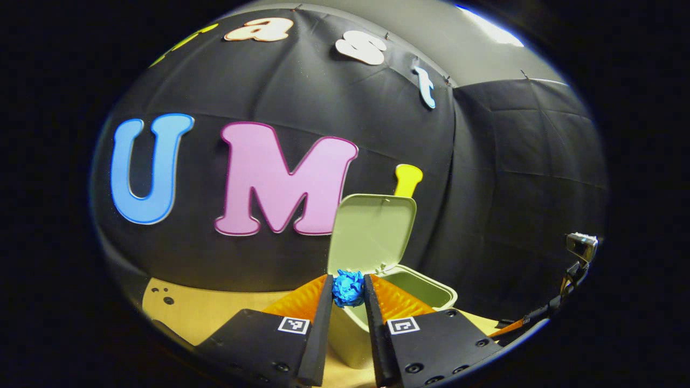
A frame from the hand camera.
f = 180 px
Say the depth of point (246,227).
[1] 36.1 centimetres
[2] 8.5 centimetres
[3] 4.1 centimetres
[4] 17.5 centimetres
1
How far off is point (449,94) from point (301,116)?
[1] 54.9 centimetres
[2] 163.6 centimetres
[3] 31.8 centimetres
[4] 94.8 centimetres
4
Give me the range from the camera to point (245,140).
[1] 7.5 centimetres
[2] 31.3 centimetres
[3] 15.3 centimetres
[4] 64.1 centimetres
2
What's the depth to point (449,94)?
[1] 292.5 centimetres
[2] 70.8 centimetres
[3] 594.5 centimetres
[4] 143.9 centimetres
2
What is the Euclidean distance between point (455,180) and point (374,153)?
[1] 51.1 centimetres
[2] 109.5 centimetres
1
Between point (266,103) and point (246,227), how far is it?
[1] 34.1 centimetres
[2] 17.5 centimetres
[3] 66.4 centimetres
1
What's the depth to point (301,116)?
[1] 38.1 centimetres
[2] 72.6 centimetres
1
Tell which is farther away: point (455,180) or point (266,103).
[1] point (266,103)
[2] point (455,180)
2
